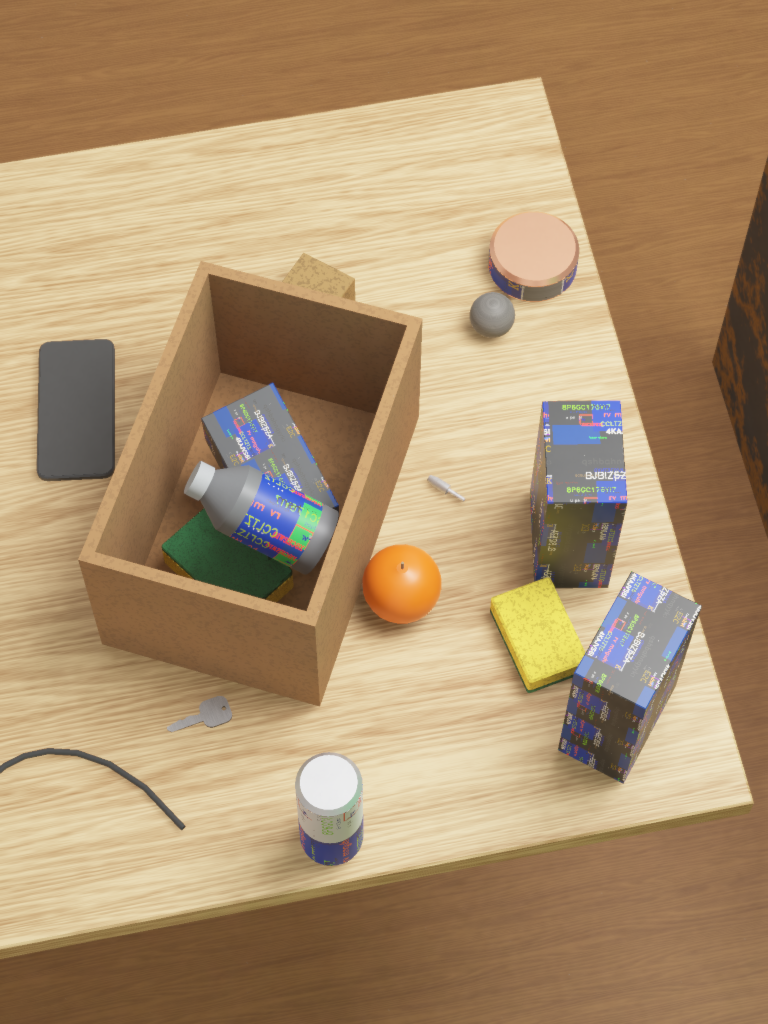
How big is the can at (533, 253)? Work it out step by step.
Real size ≈ 8.8 cm
Edge pixels: (527, 300), (539, 212)
Size in pixels = sqrt((539 - 527)^2 + (300 - 212)^2) = 89 px
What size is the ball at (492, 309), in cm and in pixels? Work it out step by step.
Real size ≈ 4.2 cm
Edge pixels: (492, 292), (492, 337)
Size in pixels = 337 - 292 = 45 px
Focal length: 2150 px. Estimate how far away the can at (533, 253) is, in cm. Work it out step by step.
Depth = focal length * real size / size in pixels = 2150 * 8.8 / 89 = 212.6 cm
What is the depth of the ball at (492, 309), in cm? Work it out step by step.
Depth = focal length * real size / size in pixels = 2150 * 4.2 / 45 = 200.7 cm
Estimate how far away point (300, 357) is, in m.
1.933
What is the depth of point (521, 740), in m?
1.842
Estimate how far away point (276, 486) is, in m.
1.761
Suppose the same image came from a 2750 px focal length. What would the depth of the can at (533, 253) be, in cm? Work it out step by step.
Depth = focal length * real size / size in pixels = 2750 * 8.8 / 89 = 271.9 cm
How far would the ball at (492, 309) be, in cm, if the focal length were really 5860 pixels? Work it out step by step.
Depth = focal length * real size / size in pixels = 5860 * 4.2 / 45 = 546.9 cm
